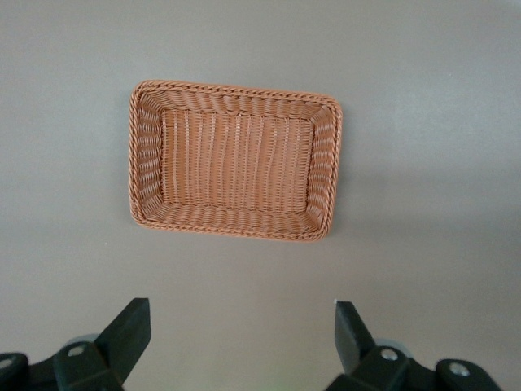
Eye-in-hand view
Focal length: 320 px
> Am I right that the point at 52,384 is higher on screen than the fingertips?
No
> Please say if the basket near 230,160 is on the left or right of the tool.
Left
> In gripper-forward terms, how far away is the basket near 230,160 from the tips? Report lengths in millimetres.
420 mm
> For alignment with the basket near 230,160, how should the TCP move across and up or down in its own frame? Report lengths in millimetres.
49 mm left, 95 mm up
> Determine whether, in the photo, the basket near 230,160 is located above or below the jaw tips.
Above
